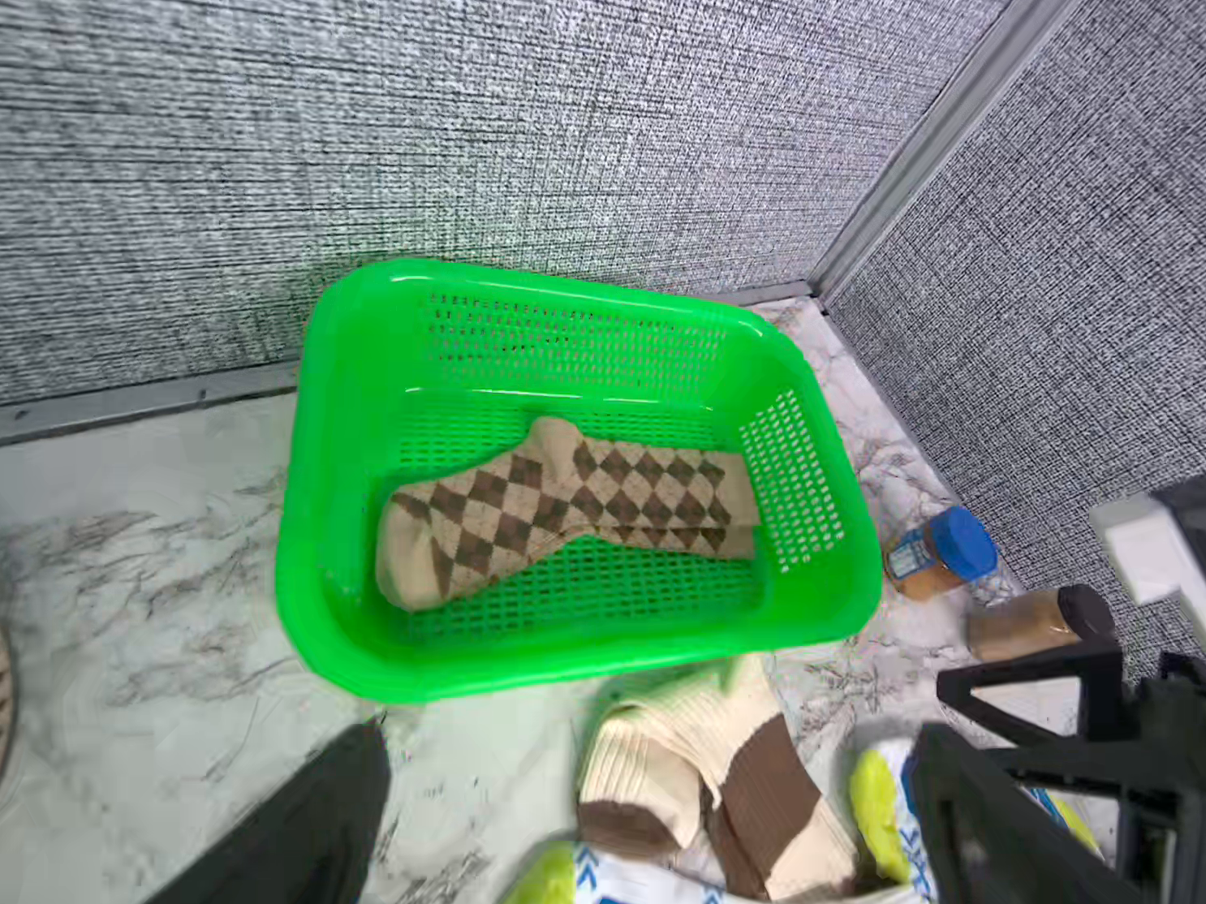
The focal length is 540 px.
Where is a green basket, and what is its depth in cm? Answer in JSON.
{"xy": [445, 352], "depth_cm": 41.0}
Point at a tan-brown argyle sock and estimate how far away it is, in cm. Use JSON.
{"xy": [467, 527], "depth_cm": 36.6}
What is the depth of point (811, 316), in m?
0.672
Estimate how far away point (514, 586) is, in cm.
38.0
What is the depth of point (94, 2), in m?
0.235
